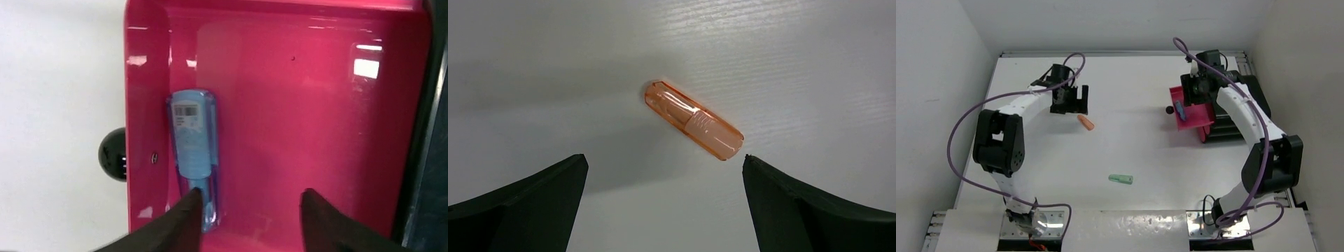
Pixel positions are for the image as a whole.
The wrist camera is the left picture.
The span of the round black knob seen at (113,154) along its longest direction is 2.6 centimetres.
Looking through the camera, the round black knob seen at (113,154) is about 18.0 centimetres away.
